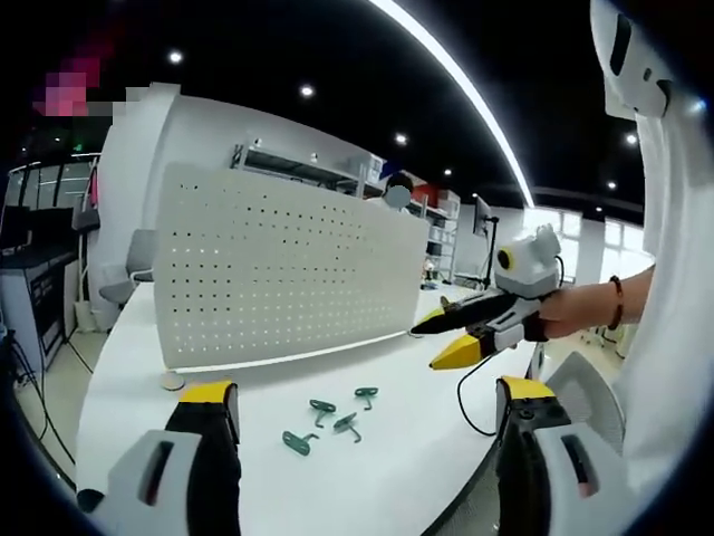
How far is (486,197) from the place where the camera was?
516.0 centimetres

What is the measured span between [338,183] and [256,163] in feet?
4.14

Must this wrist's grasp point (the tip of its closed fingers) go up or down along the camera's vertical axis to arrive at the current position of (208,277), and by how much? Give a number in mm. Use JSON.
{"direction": "up", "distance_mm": 44}

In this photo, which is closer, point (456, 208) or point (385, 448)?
point (385, 448)

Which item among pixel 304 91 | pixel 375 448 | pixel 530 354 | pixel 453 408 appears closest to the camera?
pixel 375 448

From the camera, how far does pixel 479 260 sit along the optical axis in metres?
5.08

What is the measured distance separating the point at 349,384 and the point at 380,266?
311mm

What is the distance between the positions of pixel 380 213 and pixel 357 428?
18.84 inches

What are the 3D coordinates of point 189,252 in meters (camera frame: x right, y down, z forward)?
(-0.286, -0.034, 0.310)

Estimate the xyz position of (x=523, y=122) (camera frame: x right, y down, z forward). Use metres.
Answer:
(2.236, -2.105, 2.192)

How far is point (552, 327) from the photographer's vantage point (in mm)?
208

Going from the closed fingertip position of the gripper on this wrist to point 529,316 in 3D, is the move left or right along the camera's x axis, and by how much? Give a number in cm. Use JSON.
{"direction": "right", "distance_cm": 17.7}

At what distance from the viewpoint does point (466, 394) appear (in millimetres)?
415

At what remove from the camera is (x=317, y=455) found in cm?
24.0

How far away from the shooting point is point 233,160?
7.155 feet

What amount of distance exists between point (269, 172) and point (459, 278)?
2548mm

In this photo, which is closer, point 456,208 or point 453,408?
point 453,408

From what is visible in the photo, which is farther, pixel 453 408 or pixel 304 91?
pixel 304 91

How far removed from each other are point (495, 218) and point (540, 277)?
88.40 inches

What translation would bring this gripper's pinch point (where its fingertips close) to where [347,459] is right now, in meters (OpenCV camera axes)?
(-0.018, 0.195, 0.116)

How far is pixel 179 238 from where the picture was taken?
0.29 metres

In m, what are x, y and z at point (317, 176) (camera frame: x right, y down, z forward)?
(-0.601, -1.269, 2.878)

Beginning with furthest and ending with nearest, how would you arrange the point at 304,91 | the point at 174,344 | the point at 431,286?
1. the point at 304,91
2. the point at 431,286
3. the point at 174,344

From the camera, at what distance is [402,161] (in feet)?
13.91

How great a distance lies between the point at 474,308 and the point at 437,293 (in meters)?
1.36

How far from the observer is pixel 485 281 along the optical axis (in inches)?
83.35

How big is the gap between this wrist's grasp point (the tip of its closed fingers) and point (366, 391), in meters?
0.31
